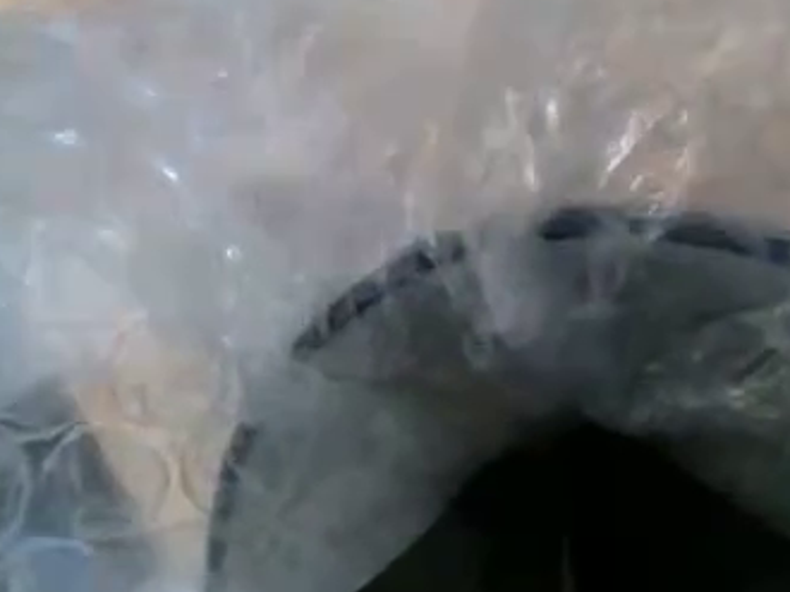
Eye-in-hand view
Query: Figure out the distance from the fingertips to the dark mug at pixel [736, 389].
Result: 2.4 centimetres
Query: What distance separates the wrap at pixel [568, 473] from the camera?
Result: 8.8 centimetres
